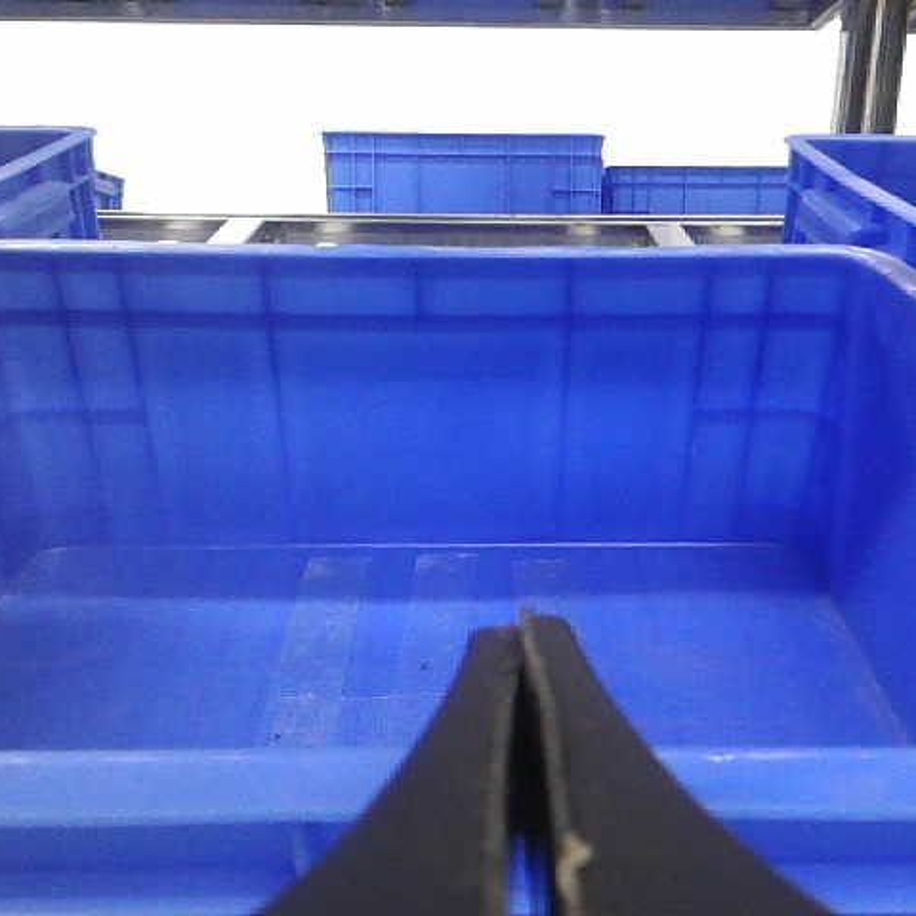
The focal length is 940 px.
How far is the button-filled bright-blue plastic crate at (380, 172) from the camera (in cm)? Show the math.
Physical size ≈ 41.1 cm
Opposite edges: (326, 172), (599, 175)
Apparent size = √((599 − 326)² + (175 − 172)²) = 273 px
Distance from the camera = focal length × physical size ÷ apparent size = 940 × 41.1 ÷ 273 = 141.5 cm
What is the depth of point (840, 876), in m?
0.173
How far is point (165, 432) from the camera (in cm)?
45.8
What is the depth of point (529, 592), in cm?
45.9
